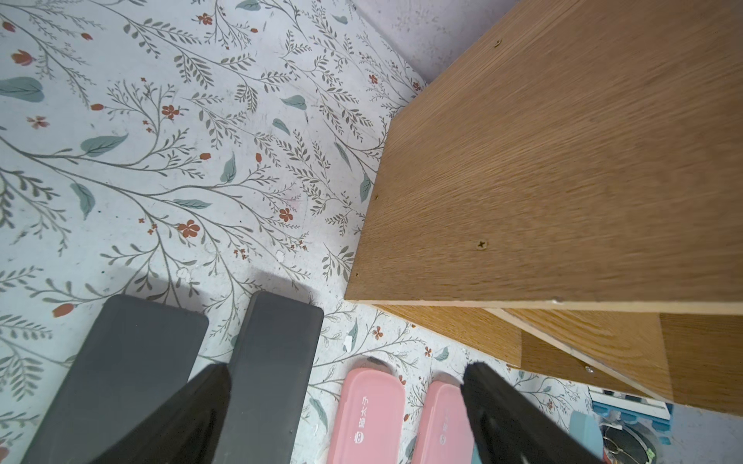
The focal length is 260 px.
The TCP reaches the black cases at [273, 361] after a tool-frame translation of 3 inches to the left, 4 inches down and 3 inches forward.
